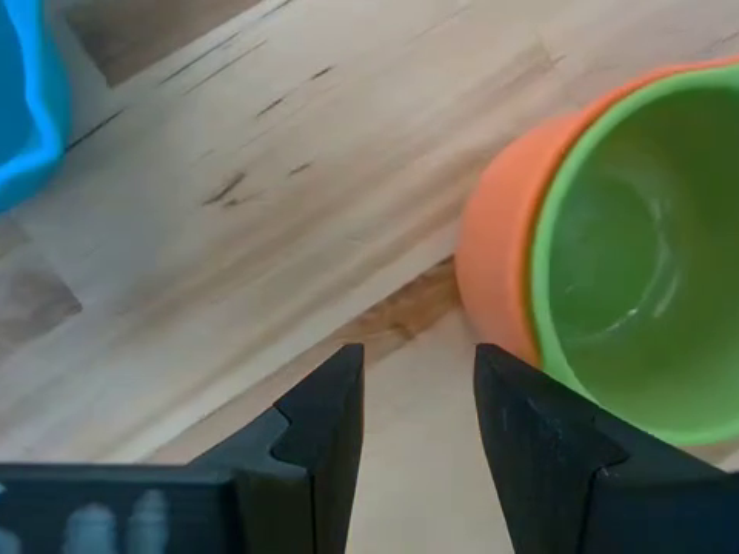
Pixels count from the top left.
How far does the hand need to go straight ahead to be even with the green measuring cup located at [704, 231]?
4.1 centimeters
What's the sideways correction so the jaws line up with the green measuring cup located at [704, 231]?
Right 8.2 centimeters
